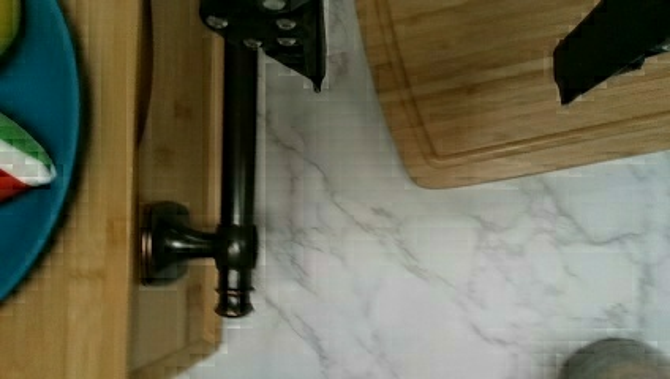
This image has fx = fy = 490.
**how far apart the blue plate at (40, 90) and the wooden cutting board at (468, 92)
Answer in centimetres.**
27.1

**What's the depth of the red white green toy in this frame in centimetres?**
25.0

